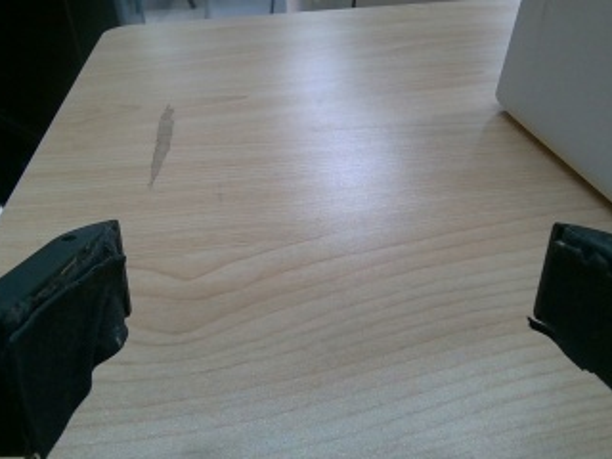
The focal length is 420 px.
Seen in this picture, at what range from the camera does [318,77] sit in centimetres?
30.7

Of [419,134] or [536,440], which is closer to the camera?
[536,440]

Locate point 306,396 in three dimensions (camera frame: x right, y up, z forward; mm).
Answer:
(0, -51, 127)

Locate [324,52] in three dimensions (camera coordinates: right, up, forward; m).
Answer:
(0.015, 0.147, 0.345)

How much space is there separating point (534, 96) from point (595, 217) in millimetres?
79

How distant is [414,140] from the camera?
24.1 cm

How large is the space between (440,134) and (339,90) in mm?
82

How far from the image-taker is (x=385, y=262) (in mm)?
169

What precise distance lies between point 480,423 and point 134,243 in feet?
0.473

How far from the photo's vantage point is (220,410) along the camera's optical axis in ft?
0.404

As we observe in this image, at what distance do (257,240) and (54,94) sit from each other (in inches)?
44.05

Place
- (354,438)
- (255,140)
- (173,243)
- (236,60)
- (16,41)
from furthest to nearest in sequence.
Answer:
(16,41) → (236,60) → (255,140) → (173,243) → (354,438)

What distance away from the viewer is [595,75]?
0.642 feet

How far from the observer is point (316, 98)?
0.281 metres

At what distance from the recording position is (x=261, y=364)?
13.5cm

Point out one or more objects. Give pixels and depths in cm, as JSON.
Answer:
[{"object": "box wall", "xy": [611, 94], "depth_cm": 19.0}]

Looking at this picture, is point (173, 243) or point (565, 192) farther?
point (565, 192)

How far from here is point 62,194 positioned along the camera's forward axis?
19.9 centimetres
